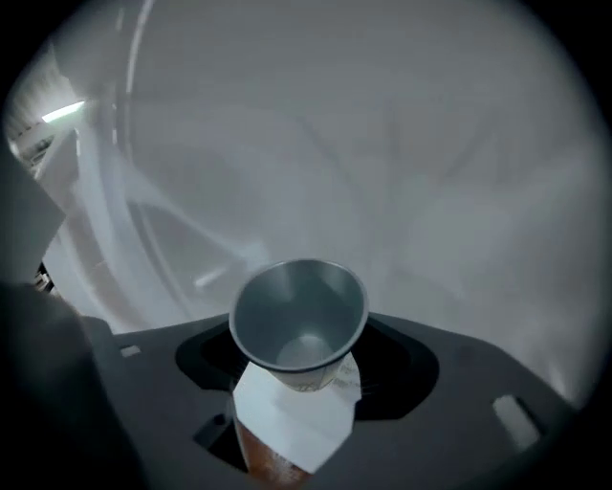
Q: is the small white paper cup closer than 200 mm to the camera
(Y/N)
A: Y
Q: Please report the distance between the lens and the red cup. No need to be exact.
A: This image doesn't seem to have a red cup in it.
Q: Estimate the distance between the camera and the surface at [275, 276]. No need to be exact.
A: 85 mm
